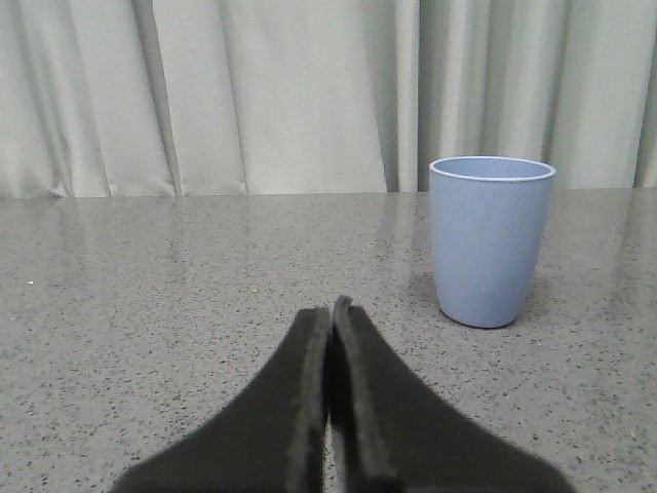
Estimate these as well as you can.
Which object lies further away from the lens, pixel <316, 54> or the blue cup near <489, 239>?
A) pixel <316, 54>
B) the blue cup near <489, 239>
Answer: A)
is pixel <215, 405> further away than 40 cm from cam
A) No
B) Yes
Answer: A)
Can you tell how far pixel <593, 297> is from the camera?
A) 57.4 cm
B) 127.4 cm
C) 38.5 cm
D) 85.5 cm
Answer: C)
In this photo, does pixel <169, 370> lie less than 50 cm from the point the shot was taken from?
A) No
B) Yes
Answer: B)
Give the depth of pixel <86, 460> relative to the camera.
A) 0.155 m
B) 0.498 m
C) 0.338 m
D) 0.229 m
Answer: D)
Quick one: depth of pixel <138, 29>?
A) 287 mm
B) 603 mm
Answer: B)
